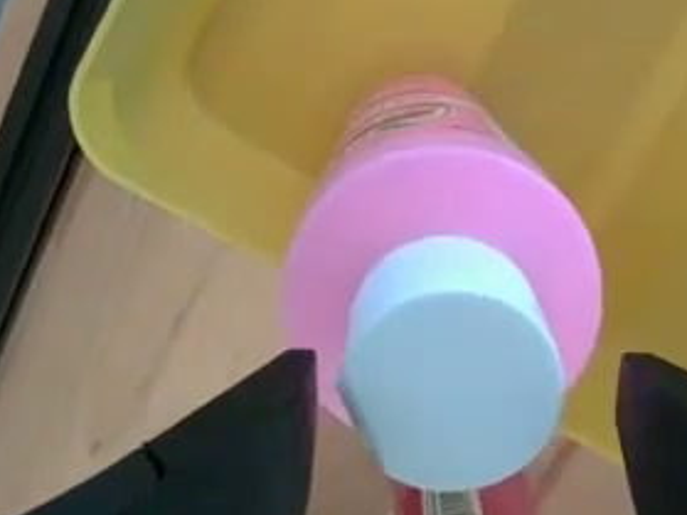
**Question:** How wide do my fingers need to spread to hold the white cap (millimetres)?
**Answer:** 25

